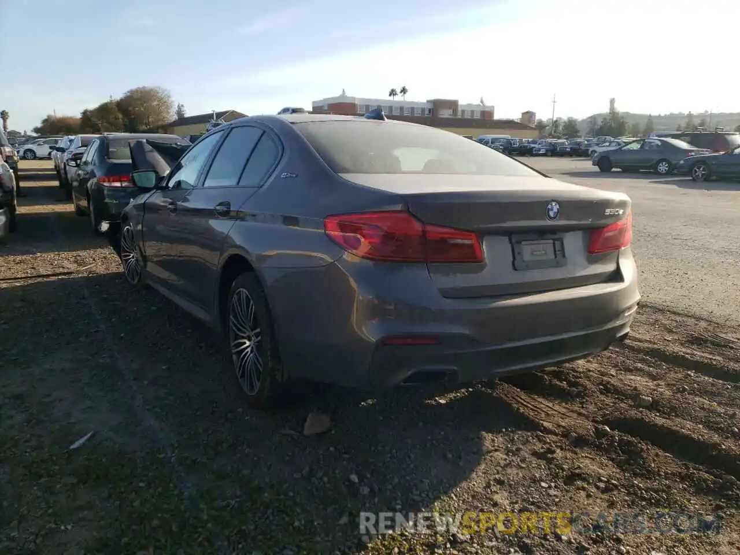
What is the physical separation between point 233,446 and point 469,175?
6.33 ft

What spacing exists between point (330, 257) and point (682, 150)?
24.6 m

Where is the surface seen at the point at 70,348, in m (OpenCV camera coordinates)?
(-2.22, 0.53, 4.60)

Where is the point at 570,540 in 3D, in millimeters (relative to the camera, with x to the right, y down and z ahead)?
(810, 1060, 2502)

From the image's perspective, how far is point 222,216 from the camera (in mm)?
3820

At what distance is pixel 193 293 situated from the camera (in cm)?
436

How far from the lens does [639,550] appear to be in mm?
2438

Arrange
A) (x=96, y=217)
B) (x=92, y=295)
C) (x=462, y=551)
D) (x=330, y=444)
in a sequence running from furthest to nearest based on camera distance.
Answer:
1. (x=96, y=217)
2. (x=92, y=295)
3. (x=330, y=444)
4. (x=462, y=551)

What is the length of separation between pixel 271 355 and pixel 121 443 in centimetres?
89

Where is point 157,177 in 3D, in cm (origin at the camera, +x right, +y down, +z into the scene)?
(-186, -88, 545)

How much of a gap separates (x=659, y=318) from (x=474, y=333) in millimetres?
3003

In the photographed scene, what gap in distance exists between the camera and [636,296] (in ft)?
11.3

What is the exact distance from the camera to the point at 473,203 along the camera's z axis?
2.78 meters

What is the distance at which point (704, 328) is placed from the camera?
15.7 ft

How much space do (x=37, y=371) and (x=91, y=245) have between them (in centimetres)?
515

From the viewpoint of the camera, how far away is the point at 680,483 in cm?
287

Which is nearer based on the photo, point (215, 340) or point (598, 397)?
point (598, 397)

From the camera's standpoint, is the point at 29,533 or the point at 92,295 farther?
the point at 92,295

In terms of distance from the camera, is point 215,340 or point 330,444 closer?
point 330,444

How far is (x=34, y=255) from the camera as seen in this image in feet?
26.4

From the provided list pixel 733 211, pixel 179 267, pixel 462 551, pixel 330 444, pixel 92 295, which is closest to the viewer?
pixel 462 551

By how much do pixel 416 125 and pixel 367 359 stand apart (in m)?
2.16

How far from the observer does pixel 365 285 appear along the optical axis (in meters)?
2.71
